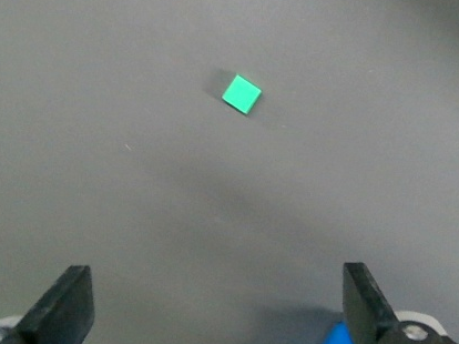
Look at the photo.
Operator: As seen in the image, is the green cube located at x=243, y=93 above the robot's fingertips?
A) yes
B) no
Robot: A
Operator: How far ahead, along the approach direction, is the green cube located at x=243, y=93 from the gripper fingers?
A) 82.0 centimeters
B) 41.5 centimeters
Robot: B
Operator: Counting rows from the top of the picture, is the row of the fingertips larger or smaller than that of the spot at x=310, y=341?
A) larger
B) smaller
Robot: B
